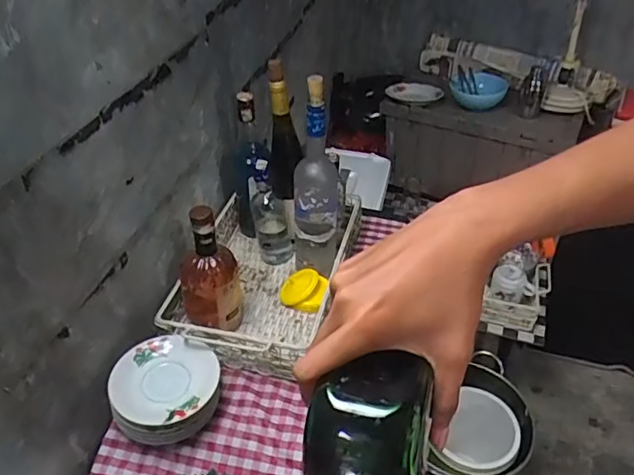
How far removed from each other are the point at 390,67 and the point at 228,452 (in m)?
1.468

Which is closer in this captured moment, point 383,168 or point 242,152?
point 242,152

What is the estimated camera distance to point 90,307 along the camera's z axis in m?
0.721

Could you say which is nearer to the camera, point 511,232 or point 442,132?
point 511,232

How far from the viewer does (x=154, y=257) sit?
863 millimetres

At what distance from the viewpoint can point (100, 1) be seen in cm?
62.6

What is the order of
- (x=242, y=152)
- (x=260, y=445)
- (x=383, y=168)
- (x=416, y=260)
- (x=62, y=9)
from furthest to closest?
(x=383, y=168) → (x=242, y=152) → (x=260, y=445) → (x=62, y=9) → (x=416, y=260)

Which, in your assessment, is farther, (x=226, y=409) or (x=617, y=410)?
(x=617, y=410)

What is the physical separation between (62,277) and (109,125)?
0.198 metres

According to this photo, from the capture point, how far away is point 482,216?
322 millimetres

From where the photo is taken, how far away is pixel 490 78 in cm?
171.3

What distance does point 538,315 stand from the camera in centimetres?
143.4

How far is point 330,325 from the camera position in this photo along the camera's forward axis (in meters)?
0.318

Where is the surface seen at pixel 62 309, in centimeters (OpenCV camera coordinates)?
(-31.2, 8.8, 66.2)

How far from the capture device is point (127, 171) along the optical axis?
74.8 centimetres

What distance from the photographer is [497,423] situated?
138.9 cm

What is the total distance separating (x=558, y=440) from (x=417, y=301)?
5.247 ft

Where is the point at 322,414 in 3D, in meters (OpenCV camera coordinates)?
(0.003, 0.095, 0.288)

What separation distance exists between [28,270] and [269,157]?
0.484 meters

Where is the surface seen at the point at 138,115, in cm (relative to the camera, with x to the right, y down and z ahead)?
(-24.8, -16.9, 75.1)

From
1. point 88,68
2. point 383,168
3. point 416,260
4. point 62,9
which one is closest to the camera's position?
point 416,260

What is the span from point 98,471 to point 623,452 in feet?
4.992

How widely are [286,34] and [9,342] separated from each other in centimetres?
92.8
